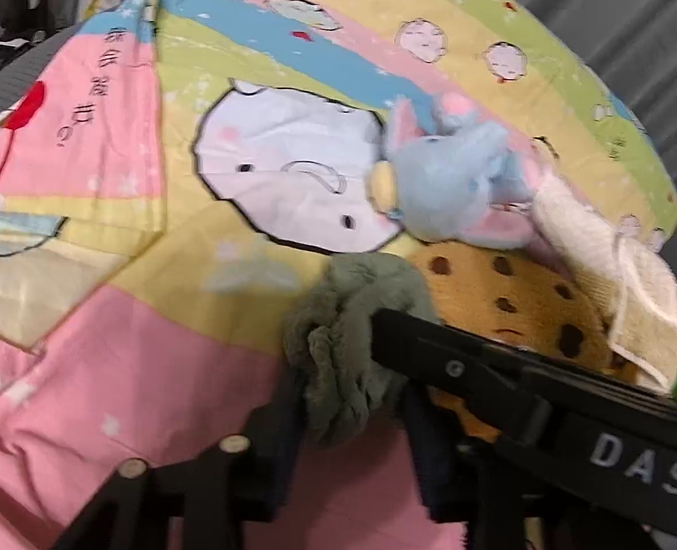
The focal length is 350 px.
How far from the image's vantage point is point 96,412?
0.290 ft

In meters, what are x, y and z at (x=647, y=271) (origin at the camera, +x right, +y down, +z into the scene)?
(0.229, -0.006, 0.185)

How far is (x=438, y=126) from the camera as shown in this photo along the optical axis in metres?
0.208

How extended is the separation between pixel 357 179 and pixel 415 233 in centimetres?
5.0

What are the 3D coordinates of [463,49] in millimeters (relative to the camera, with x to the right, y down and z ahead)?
(182, -345, 427)

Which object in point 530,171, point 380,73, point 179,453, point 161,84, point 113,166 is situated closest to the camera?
point 179,453

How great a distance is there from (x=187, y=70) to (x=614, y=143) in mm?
719

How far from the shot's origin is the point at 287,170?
189 mm

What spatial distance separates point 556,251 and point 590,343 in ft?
0.220

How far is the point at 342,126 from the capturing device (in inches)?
9.11

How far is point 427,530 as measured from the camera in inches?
4.49

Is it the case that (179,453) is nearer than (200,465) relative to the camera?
No

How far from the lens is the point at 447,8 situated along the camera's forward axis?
1.301 ft

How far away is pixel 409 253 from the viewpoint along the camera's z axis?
20.5cm

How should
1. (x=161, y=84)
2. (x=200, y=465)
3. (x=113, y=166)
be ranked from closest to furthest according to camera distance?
(x=200, y=465)
(x=113, y=166)
(x=161, y=84)

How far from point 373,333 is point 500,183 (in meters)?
0.151

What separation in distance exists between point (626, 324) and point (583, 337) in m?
0.076

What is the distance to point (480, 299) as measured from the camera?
166mm

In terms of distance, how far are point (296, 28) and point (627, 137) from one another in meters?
0.656

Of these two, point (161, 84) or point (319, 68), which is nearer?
point (161, 84)

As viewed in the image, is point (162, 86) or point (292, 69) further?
point (292, 69)

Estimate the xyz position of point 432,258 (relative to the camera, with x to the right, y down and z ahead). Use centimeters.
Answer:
(5.1, -0.9, 18.6)

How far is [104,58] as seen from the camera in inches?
5.63
